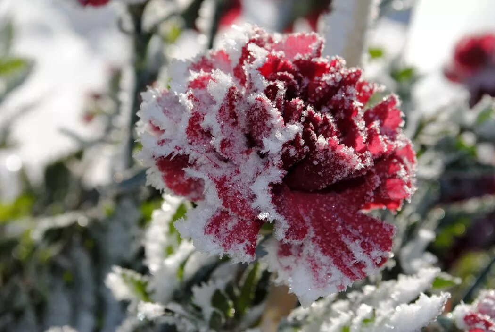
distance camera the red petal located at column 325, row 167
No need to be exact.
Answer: ~6 inches.
